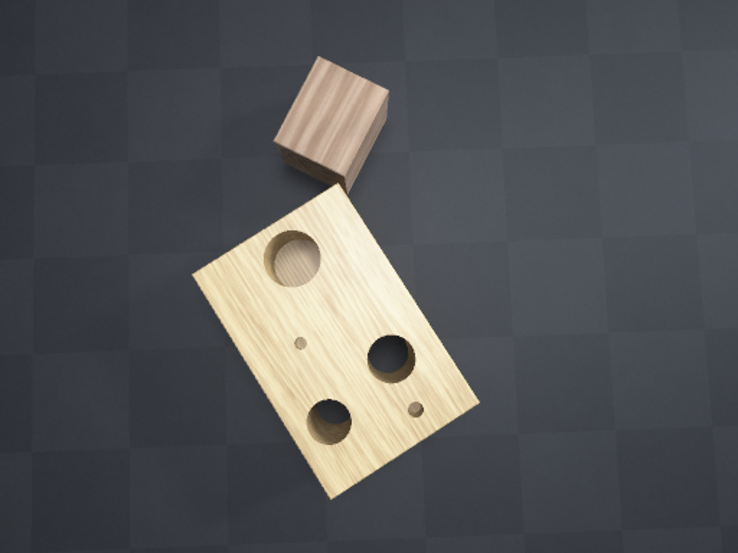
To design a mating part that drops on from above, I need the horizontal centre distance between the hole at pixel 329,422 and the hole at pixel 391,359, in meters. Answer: 0.042
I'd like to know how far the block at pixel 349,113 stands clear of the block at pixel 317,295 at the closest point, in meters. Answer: 0.006
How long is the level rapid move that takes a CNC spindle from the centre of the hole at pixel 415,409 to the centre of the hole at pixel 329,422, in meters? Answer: 0.042
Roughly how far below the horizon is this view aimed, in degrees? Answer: 86
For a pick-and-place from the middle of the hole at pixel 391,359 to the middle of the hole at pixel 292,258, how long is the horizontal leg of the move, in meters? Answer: 0.069
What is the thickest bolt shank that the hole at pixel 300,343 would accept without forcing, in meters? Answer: 0.006
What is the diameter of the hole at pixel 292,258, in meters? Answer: 0.028
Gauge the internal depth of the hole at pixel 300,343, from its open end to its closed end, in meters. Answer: 0.008
